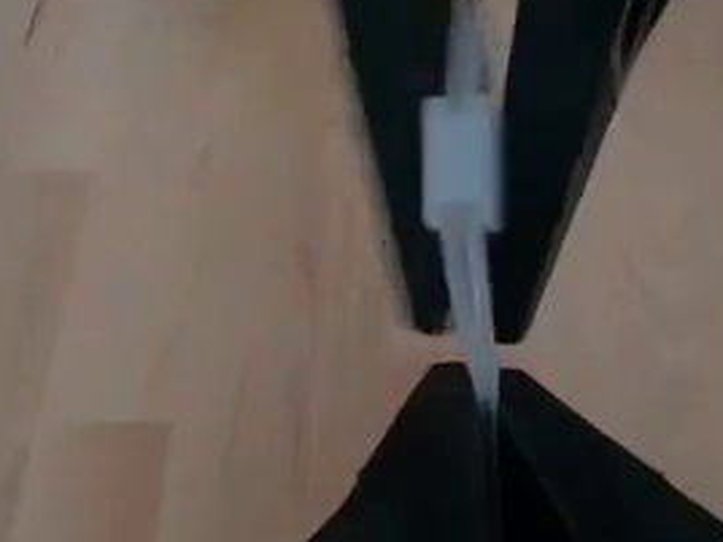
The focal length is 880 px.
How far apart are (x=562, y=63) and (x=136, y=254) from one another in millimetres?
237

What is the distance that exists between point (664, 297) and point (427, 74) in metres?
0.21

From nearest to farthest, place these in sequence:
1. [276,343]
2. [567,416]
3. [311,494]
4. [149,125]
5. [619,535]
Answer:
[619,535] < [567,416] < [311,494] < [276,343] < [149,125]

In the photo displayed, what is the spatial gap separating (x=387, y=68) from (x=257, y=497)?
18.7 centimetres

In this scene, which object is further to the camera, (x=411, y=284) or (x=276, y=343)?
(x=276, y=343)

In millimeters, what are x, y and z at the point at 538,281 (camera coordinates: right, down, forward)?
(21, 1, 101)

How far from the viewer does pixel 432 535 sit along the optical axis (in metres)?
0.07

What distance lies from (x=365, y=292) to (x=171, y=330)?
0.07m

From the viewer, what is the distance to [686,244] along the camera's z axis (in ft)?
0.97

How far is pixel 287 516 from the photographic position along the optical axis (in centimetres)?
25.8

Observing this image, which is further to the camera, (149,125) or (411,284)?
(149,125)

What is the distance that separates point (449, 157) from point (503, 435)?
3.1cm

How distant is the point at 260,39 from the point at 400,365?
159 mm

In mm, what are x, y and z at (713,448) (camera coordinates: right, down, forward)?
(106, 54, 258)

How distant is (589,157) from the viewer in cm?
10.4

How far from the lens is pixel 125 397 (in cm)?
28.2

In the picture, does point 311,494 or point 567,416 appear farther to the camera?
point 311,494

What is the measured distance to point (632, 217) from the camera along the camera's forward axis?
0.30 meters

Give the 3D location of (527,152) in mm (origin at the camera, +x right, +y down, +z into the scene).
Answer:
(19, -14, 99)

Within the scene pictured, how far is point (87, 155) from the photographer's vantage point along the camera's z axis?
335 mm

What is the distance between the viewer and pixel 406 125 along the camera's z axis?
102 millimetres

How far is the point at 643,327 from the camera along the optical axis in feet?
0.92

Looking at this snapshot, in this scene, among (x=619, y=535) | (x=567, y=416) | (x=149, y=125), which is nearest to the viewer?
(x=619, y=535)
